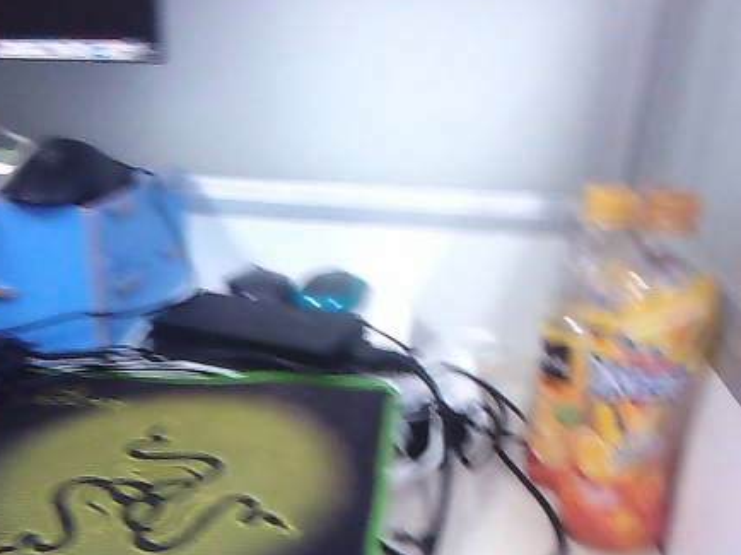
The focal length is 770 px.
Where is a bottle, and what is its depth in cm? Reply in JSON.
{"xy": [629, 325], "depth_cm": 42.7}
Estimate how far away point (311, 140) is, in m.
0.72
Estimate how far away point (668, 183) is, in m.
0.60
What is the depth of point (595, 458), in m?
0.47
